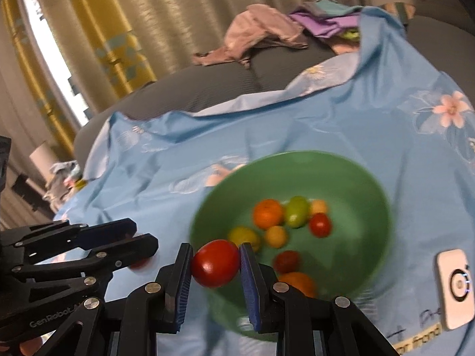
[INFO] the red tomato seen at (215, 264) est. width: 2.9 centimetres
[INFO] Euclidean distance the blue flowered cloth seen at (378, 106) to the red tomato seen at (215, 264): 57.5 centimetres
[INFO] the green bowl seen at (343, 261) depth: 18.9 centimetres
